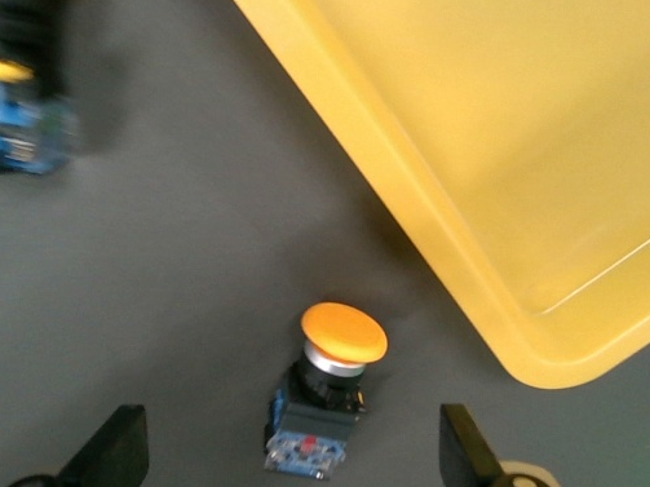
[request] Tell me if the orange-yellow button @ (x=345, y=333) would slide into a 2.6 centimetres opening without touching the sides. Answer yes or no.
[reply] no
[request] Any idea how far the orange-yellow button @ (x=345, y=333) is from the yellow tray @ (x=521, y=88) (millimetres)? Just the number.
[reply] 127
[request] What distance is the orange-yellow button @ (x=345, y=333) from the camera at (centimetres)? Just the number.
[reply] 20.7
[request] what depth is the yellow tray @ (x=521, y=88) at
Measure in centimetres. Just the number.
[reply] 20.9
